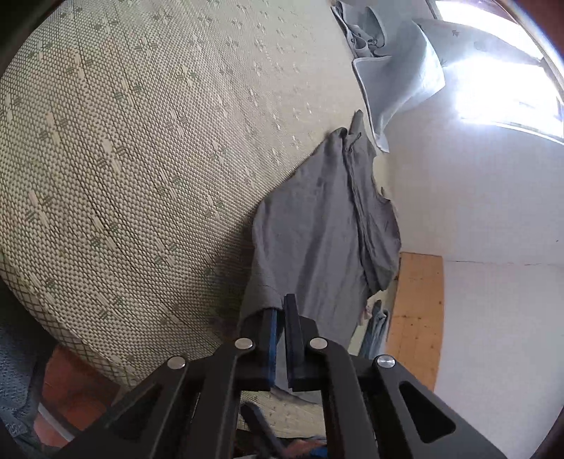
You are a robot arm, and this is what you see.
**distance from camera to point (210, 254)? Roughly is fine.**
About 18 cm.

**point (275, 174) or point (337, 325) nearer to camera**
Point (275, 174).

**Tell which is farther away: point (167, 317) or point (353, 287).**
Point (353, 287).

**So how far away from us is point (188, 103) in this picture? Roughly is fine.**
About 14 cm.

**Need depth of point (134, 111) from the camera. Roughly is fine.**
About 11 cm.

